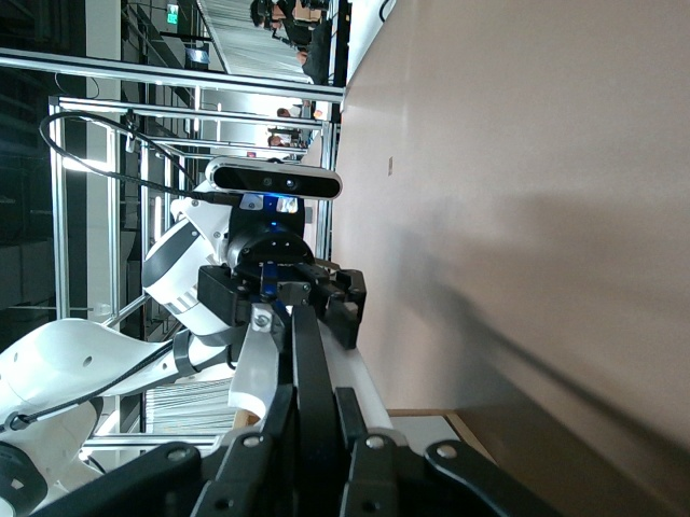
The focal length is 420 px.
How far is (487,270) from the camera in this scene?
35.2 centimetres

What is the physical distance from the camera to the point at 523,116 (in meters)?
0.31

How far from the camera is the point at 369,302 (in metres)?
0.79

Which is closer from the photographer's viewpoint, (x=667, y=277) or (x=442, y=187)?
(x=667, y=277)

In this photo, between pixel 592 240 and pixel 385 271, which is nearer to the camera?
pixel 592 240

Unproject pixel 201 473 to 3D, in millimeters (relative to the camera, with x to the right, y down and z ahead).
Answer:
(-39, 56, 109)

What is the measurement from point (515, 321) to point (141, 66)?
1.24 m

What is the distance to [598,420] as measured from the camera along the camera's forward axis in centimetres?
22.5

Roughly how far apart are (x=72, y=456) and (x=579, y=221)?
2.314 ft

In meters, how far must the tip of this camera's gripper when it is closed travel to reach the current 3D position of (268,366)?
0.06

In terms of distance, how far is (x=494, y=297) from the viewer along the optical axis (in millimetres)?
340

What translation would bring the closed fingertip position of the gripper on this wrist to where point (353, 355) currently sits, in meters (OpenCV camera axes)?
(0.014, -0.009, 0.058)

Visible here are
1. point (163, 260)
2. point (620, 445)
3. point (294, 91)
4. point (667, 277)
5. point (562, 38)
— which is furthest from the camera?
point (294, 91)

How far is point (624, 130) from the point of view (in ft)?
0.71

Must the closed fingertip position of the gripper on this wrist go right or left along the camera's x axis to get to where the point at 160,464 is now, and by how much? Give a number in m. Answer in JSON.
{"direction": "left", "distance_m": 0.036}

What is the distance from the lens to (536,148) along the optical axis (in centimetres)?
29.3

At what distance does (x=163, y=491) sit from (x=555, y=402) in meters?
0.24

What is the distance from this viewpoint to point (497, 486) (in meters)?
0.10

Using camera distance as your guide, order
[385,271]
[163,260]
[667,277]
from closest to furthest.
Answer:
[667,277]
[163,260]
[385,271]

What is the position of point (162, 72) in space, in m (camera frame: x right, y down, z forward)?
(-0.517, -0.523, 1.153)

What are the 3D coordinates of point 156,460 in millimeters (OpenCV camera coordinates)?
(-49, 52, 106)

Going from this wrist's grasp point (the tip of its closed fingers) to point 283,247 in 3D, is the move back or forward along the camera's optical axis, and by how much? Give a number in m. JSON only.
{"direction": "forward", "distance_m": 0.129}

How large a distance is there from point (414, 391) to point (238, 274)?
1.082 ft

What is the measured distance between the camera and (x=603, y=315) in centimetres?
22.5

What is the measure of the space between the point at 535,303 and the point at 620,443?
99 millimetres

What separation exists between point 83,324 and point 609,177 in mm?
637

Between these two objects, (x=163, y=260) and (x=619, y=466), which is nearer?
(x=619, y=466)
